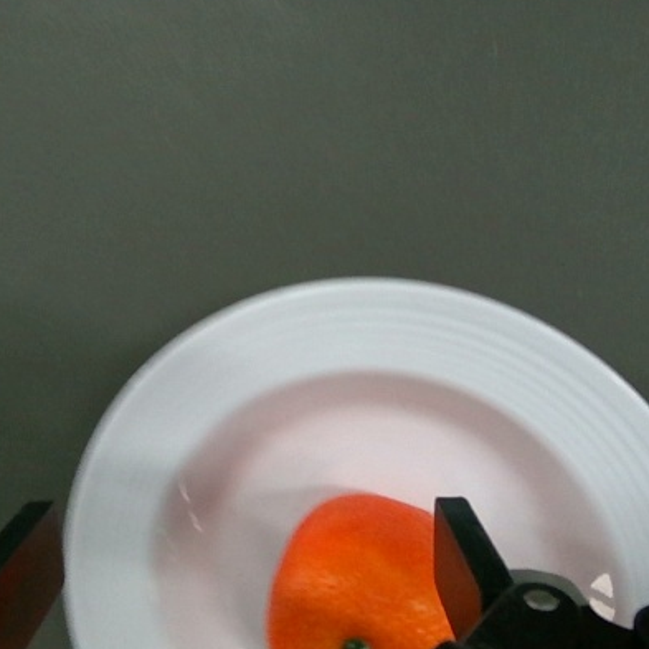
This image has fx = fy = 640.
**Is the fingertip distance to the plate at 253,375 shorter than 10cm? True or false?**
True.

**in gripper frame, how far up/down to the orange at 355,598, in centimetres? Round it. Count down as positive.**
3

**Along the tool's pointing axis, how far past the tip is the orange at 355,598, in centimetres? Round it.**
2

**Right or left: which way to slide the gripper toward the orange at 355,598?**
right

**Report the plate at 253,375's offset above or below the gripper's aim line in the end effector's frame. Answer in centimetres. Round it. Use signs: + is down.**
-3

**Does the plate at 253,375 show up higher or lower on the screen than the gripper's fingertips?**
Higher.

